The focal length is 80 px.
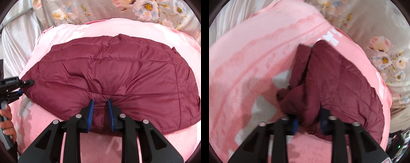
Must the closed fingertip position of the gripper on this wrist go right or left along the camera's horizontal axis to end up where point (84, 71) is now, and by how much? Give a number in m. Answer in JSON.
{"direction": "left", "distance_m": 0.030}

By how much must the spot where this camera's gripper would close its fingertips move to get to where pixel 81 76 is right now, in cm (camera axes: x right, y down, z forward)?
(-3.7, -4.6, 1.4)

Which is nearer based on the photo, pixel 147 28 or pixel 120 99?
pixel 120 99

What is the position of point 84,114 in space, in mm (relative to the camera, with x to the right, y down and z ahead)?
(-19, 38, 81)

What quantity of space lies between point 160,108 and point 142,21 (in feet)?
2.08

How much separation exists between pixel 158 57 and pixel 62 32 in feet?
1.81

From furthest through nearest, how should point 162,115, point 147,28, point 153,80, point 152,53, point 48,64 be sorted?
point 147,28
point 48,64
point 152,53
point 153,80
point 162,115

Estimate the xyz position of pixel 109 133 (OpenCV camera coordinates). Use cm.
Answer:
(1.4, 8.4, 10.2)

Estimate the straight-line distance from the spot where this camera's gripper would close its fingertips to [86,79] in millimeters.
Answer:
48

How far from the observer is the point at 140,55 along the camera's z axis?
0.14m

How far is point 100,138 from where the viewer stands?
9.9 cm

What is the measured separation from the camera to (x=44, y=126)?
0.396 feet

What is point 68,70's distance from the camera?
0.15 meters

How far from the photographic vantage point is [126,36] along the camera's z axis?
0.17 m

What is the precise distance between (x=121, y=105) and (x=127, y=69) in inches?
2.44

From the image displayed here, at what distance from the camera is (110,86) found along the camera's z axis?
0.408ft

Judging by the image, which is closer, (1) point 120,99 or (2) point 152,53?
(1) point 120,99

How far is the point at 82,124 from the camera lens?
66 mm

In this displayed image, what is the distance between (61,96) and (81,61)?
81mm

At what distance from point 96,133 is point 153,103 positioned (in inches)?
4.06

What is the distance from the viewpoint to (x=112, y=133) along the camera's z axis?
0.10 metres

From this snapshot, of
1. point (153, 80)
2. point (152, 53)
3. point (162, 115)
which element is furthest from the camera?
point (152, 53)

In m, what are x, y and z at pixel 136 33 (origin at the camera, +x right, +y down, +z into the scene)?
(0.172, -0.229, 0.289)

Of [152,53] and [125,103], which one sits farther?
[152,53]

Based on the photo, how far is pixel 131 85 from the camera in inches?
4.70

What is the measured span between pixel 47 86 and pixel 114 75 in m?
0.15

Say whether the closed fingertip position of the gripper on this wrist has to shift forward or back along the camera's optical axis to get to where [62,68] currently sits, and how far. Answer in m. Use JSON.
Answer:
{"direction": "forward", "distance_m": 0.032}
